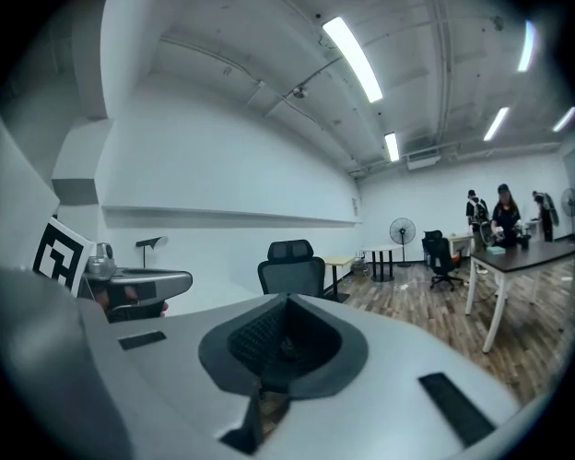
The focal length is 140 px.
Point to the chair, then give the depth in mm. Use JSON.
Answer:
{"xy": [292, 266], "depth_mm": 1050}

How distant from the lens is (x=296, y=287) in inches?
39.57

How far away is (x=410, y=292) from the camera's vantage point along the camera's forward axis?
1.758 m

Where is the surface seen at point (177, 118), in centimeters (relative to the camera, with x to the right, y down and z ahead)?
(-105.9, -106.6, 89.7)

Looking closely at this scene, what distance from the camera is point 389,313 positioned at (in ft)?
4.683

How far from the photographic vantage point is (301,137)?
7.572 ft

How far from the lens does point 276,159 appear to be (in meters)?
1.799

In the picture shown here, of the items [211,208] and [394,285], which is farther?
[394,285]

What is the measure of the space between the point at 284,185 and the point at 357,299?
2.165m

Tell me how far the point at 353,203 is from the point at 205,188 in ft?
12.344

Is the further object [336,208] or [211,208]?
[336,208]

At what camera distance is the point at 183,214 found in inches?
42.50

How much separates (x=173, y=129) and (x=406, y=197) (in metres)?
5.093

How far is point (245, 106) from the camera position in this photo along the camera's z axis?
4.828 ft

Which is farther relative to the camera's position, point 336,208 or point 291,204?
point 336,208

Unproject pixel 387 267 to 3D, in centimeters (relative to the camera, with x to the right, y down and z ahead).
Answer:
(270.4, 103.4, 322.6)

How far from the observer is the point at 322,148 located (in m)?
2.751

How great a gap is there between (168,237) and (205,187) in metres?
0.548
